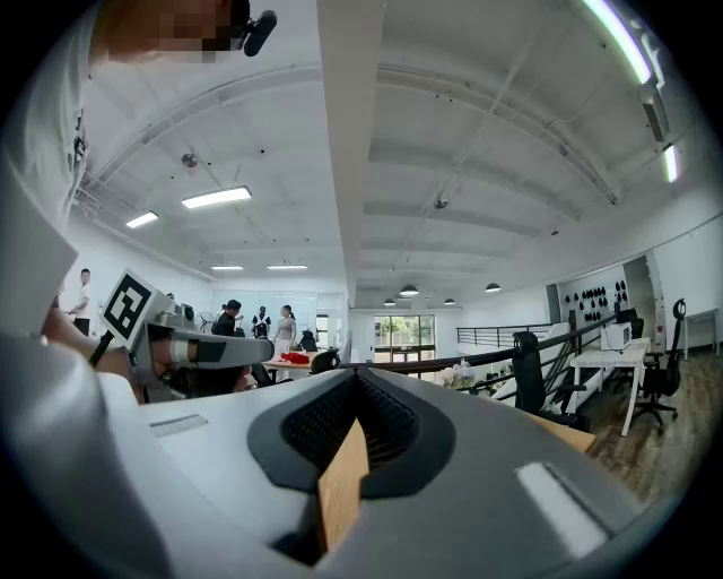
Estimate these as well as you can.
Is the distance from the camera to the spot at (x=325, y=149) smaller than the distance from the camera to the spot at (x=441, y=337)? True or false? true
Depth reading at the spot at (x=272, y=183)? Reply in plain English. It's roughly 2.61 m from the lens.
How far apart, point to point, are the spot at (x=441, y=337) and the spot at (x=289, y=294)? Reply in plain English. Somewhere around 6.12 m.
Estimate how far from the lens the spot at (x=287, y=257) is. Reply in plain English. That's 5.32 m.
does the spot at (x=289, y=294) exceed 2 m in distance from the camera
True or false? true
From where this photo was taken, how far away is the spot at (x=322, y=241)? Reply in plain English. It's 4.65 m away.
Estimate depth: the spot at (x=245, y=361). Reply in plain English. It's 0.14 m away.
